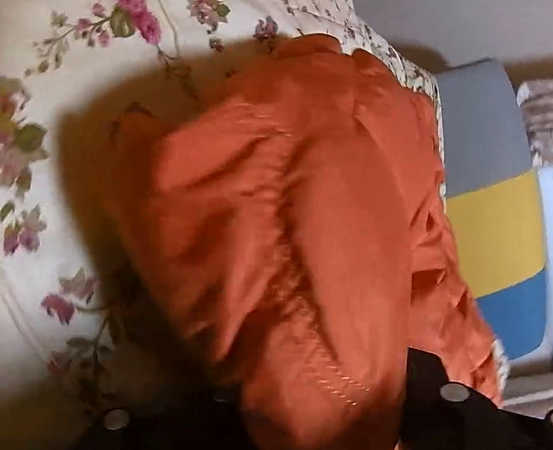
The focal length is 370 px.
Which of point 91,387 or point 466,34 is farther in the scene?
point 466,34

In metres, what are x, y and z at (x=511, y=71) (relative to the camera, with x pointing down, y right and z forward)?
(-0.591, 0.855, 1.093)

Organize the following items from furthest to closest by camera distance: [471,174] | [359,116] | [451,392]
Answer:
[471,174] > [359,116] > [451,392]

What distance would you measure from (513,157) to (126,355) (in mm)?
1198

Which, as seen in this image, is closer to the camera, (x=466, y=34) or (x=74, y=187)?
(x=74, y=187)

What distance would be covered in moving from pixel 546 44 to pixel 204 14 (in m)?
1.451

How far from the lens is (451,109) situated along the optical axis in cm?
96.7

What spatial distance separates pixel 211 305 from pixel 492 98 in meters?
1.158

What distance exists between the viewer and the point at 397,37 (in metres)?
1.244

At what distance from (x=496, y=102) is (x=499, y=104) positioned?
13 mm

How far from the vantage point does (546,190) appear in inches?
48.78

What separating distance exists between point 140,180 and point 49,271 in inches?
1.34

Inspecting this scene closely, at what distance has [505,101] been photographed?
0.939 metres

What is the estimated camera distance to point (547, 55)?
100.3 centimetres

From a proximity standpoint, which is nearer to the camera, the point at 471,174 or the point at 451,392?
the point at 451,392

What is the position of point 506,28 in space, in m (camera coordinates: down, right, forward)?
(-0.757, 0.828, 1.046)

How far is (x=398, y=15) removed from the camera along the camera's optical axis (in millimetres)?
1214

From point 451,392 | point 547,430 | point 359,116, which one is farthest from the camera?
point 359,116

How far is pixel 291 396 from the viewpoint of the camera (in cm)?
7.2

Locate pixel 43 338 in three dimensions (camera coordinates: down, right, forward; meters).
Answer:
(0.026, -0.058, 0.073)

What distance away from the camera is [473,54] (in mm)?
1139

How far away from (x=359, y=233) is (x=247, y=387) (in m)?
0.043

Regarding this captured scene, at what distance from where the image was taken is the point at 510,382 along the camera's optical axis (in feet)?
4.588
